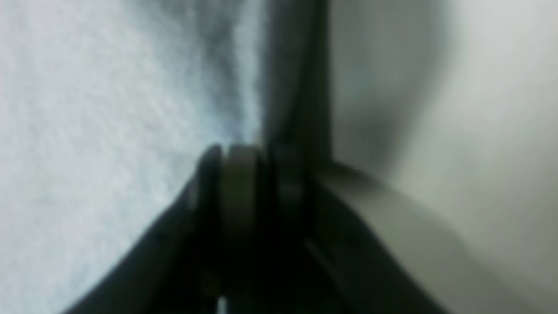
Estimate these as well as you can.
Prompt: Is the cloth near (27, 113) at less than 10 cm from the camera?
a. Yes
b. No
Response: b

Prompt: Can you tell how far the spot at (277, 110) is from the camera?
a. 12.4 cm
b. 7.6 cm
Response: a

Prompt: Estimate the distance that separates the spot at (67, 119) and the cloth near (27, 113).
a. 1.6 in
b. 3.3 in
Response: a

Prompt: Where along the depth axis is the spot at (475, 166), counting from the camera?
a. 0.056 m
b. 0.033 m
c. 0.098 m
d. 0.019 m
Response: c

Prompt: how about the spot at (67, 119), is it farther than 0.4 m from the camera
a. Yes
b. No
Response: b

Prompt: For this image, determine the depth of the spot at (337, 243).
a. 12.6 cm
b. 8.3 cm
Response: b

